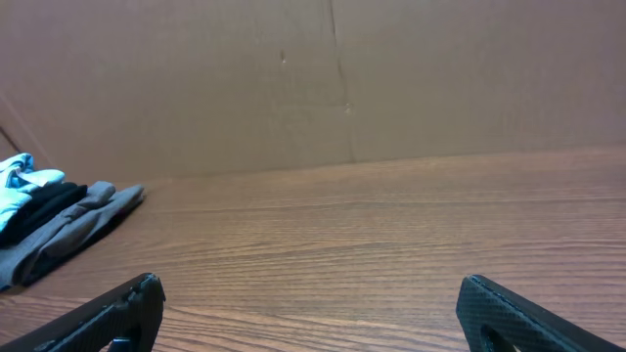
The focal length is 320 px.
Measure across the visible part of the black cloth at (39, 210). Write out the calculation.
Physical span: about 4.1 cm
Endpoints: (31, 198), (47, 221)
Span in the image = sqrt((47 - 31)^2 + (221 - 198)^2) = 28 px
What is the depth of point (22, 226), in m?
0.466
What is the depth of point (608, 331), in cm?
25.0
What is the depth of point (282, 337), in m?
0.304
